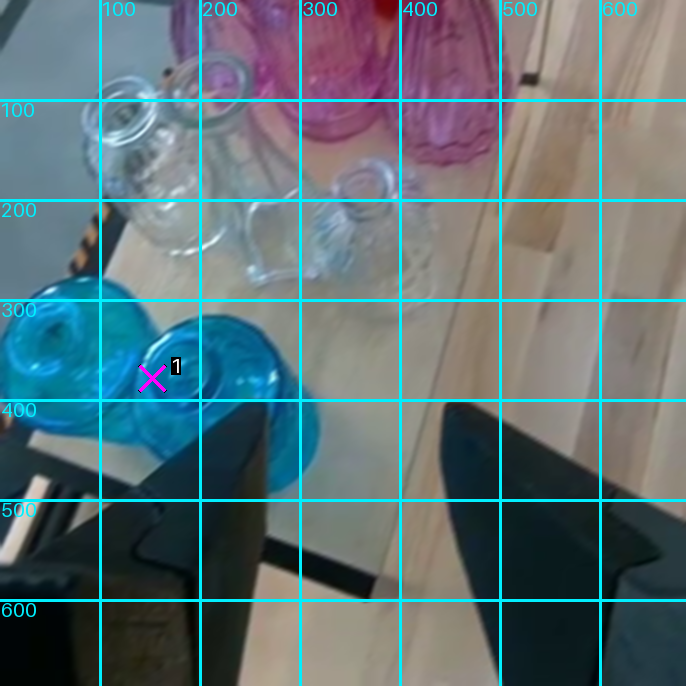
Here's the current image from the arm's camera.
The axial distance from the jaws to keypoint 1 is 130 millimetres.
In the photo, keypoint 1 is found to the left of the gripper.
